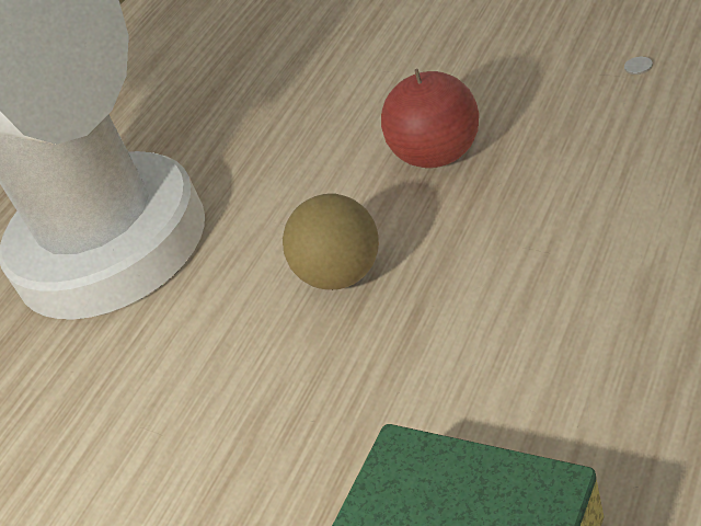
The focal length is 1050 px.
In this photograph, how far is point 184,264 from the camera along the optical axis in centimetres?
71.3

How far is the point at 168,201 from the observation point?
2.331ft

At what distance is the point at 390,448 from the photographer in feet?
1.658

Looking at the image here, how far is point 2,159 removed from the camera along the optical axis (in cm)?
64.7

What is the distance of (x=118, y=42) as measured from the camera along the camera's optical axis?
2.098 ft

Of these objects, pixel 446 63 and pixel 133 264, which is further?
pixel 446 63

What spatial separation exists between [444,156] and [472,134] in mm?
24

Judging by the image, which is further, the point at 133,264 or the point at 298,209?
the point at 133,264

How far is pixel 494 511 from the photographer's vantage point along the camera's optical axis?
0.465m

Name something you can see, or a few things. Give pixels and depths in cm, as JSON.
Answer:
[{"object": "coin", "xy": [638, 65], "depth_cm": 73.4}, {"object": "ball", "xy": [330, 241], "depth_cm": 61.3}]

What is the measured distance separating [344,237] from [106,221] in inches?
6.79

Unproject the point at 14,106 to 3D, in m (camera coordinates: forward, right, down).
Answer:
(0.584, -0.187, -0.087)

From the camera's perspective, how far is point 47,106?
60.3 cm

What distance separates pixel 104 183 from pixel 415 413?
25.8 cm

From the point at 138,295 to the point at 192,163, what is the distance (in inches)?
5.79

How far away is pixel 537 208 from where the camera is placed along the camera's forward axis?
0.658 meters

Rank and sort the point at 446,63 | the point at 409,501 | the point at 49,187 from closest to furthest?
the point at 409,501 → the point at 49,187 → the point at 446,63

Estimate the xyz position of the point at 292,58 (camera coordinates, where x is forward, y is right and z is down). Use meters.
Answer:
(0.873, -0.048, -0.169)
